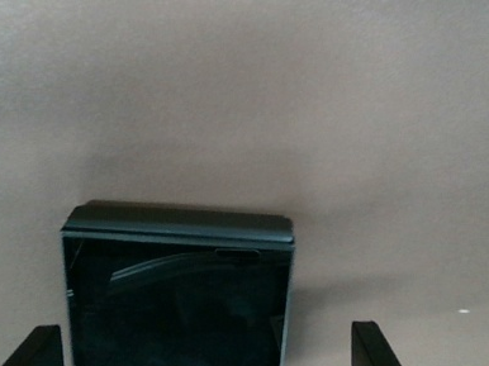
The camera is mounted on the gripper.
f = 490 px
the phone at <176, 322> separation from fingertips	1.3 cm.
